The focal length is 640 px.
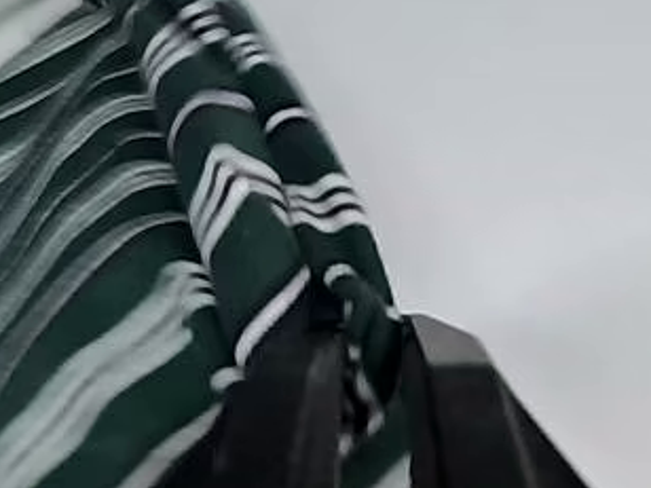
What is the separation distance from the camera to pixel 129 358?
0.159 m

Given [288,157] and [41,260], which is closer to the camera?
[288,157]

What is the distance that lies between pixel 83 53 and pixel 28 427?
5.30 inches

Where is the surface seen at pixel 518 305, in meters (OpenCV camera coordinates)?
(0.044, 0.014, 0.142)

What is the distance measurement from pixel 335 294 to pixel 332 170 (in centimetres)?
4.6

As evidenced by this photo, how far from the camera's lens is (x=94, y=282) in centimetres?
17.9

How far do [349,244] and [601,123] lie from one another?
7.9cm

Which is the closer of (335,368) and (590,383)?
(335,368)

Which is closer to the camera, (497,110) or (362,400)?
(362,400)

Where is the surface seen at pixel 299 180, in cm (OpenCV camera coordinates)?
(-0.6, -1.4, 14.1)

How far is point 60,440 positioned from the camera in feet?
0.529

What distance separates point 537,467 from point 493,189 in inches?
4.21

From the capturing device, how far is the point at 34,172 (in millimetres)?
221

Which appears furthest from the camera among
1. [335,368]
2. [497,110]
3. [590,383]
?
[497,110]

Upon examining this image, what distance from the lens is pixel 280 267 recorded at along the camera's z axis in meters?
0.116

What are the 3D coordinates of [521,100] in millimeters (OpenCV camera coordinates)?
(53, -39, 171)

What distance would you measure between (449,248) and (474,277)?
0.035 feet

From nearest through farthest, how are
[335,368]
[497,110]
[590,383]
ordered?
[335,368]
[590,383]
[497,110]

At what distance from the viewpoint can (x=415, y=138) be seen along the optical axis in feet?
0.578

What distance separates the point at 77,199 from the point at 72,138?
0.091 feet

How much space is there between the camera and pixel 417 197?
0.166 meters

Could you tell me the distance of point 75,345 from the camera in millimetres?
173

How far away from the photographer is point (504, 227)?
0.504 ft
